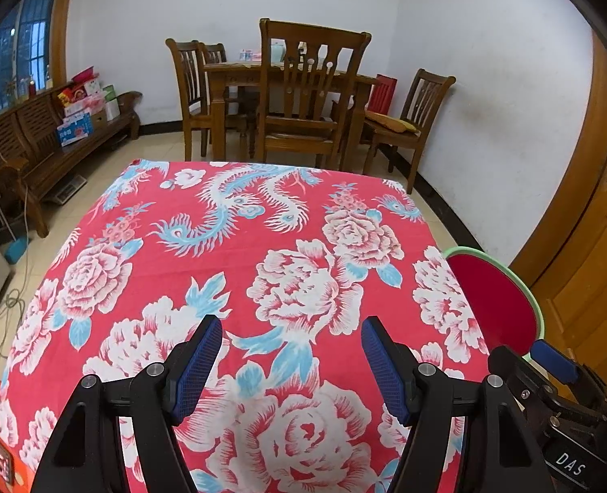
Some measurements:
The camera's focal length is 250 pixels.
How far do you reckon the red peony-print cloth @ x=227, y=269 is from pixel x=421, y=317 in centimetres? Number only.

22.4

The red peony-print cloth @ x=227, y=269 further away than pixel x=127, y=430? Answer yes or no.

Yes

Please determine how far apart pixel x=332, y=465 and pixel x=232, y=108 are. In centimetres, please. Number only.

249.7

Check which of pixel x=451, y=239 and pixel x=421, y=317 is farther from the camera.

pixel x=451, y=239

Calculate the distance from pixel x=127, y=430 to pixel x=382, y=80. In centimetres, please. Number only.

250.1

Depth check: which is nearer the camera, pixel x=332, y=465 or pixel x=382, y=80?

pixel x=332, y=465

